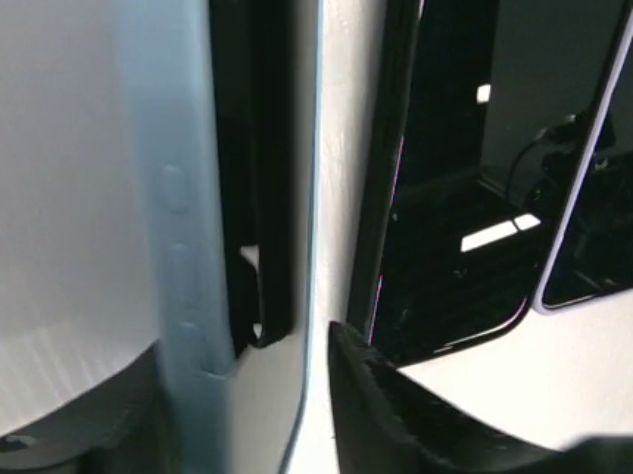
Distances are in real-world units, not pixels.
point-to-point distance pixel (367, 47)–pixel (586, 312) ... 7.2 inches
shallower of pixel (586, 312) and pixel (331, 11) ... pixel (331, 11)
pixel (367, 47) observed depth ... 5.9 inches
